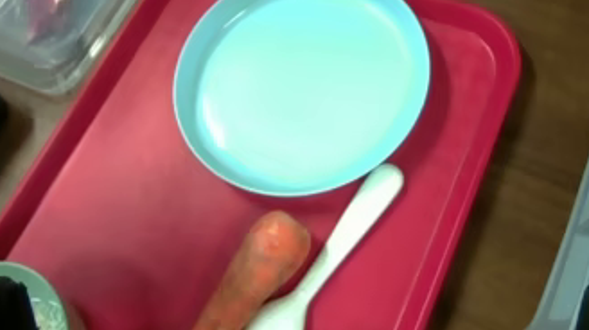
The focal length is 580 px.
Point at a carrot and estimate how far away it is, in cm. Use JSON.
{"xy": [273, 251], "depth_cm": 34.1}
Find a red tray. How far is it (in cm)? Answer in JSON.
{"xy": [124, 221], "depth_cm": 41.1}
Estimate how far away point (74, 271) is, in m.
0.402
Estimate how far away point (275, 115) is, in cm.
41.9
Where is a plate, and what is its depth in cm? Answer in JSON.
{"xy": [304, 58], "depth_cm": 43.5}
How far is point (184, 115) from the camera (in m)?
0.418
